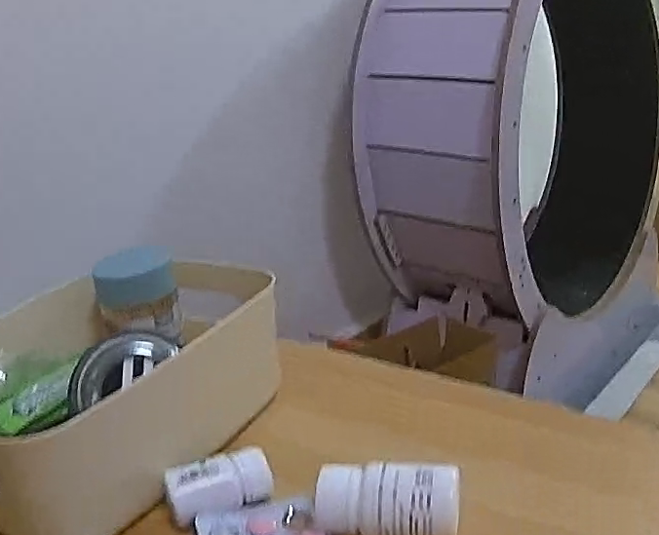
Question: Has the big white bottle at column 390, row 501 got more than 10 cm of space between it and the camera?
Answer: yep

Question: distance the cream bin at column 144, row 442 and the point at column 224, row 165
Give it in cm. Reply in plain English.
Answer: They're about 86.5 cm apart.

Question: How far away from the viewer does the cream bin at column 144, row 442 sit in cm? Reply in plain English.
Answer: The depth is 31.4 cm.

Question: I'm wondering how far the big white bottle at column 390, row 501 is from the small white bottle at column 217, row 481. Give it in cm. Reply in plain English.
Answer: I'd say 8.0 cm.

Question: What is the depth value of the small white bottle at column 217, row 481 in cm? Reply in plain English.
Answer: Estimated at 31.2 cm.

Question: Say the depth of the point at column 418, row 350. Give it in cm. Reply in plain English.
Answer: The camera is 109.4 cm from the point at column 418, row 350.

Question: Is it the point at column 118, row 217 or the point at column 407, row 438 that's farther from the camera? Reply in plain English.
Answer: My answer is the point at column 118, row 217.

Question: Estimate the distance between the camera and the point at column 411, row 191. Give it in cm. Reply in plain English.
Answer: The point at column 411, row 191 sits about 114.5 cm away.

